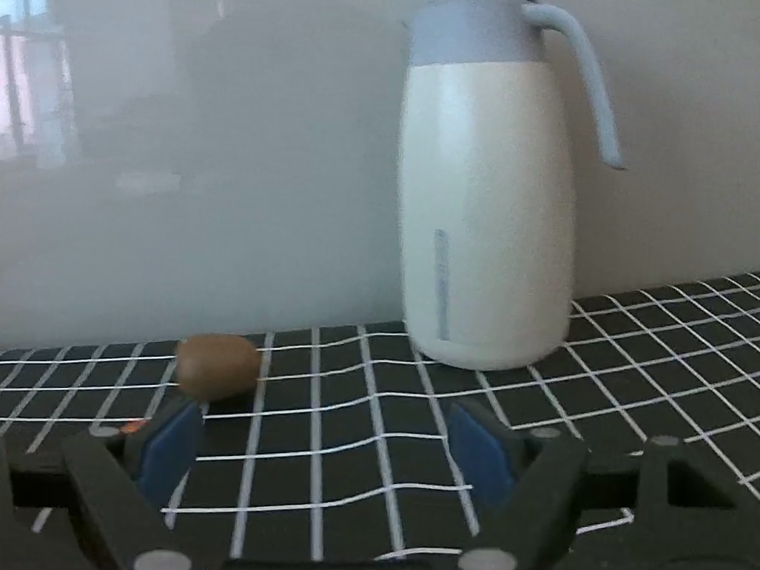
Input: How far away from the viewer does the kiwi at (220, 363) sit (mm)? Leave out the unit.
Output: 359
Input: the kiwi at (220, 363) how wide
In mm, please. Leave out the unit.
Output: 58
